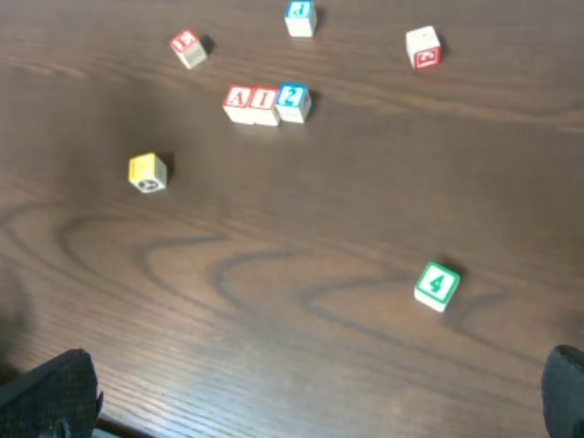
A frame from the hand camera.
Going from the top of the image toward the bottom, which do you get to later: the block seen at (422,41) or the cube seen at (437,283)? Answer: the cube
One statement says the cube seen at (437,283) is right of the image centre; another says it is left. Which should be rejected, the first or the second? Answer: the second
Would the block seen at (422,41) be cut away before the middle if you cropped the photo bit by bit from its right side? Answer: yes
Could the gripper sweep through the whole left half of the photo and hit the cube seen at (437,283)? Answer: no
